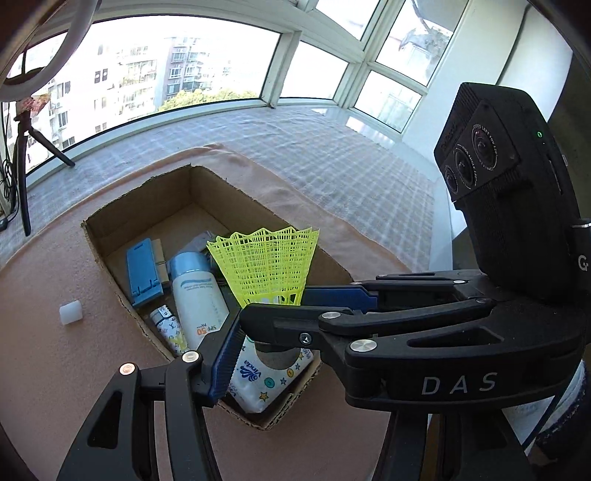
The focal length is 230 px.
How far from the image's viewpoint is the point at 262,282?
0.399 ft

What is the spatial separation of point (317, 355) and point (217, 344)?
0.408ft

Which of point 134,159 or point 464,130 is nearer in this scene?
point 464,130

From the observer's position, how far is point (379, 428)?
0.182 meters

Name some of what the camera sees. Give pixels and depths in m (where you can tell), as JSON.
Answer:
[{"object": "white sunscreen bottle", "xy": [198, 296], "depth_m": 0.187}, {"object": "yellow shuttlecock", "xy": [264, 268], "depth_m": 0.124}, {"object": "pink cloth", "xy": [55, 389]}, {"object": "blue phone stand", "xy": [142, 272], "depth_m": 0.196}, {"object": "tissue pack", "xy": [266, 377], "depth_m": 0.138}, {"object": "small white cap", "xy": [70, 313]}]

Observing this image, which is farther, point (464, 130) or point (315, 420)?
point (315, 420)

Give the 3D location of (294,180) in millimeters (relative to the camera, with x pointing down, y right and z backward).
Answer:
(-142, -4, -433)

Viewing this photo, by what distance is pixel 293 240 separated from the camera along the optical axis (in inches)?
5.12

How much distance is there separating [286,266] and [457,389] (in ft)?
0.334

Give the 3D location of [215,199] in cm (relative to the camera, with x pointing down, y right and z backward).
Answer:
(-6.9, -10.5, -27.5)

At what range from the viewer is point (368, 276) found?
0.322 metres

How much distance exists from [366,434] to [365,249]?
27.0cm

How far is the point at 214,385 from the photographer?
6.5 centimetres

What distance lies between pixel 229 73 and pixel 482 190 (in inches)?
30.39

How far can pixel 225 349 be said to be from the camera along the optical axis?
0.081 m

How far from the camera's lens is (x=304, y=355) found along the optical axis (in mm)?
172

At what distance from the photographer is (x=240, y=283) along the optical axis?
0.393ft

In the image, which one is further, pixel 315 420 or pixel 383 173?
pixel 383 173
